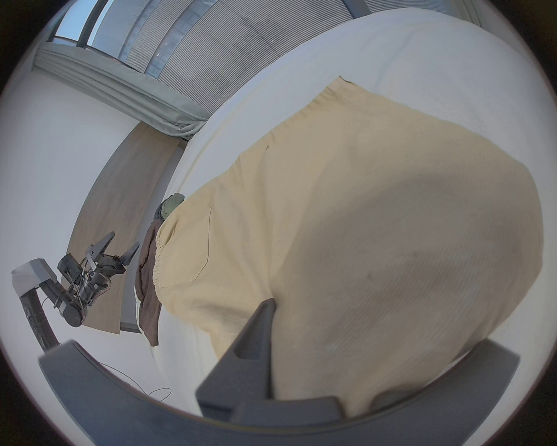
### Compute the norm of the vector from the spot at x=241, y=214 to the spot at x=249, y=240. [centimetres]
About 4.8 centimetres, straight-line.

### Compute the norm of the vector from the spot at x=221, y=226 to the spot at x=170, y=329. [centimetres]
About 26.5 centimetres, straight-line.

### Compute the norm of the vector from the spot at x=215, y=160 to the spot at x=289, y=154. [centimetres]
About 23.9 centimetres, straight-line.

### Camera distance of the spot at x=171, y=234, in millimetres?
Its depth is about 331 millimetres.

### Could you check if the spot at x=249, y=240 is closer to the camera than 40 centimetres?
Yes

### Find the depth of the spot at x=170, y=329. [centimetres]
The spot at x=170, y=329 sits about 24.2 centimetres away.

